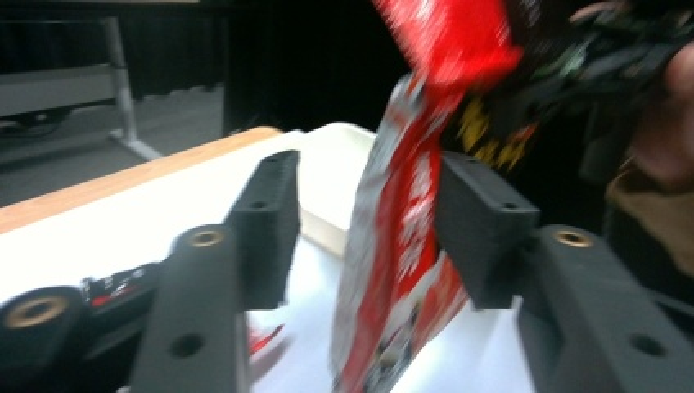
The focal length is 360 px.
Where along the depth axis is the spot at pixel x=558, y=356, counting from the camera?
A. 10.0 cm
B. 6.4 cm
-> B. 6.4 cm
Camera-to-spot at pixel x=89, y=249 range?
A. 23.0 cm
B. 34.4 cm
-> B. 34.4 cm
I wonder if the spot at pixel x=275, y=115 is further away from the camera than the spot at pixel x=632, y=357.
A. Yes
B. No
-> A. Yes
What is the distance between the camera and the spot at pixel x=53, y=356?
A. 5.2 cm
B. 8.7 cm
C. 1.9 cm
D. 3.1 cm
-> A. 5.2 cm
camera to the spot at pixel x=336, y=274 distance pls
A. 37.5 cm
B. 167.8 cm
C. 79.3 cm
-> A. 37.5 cm
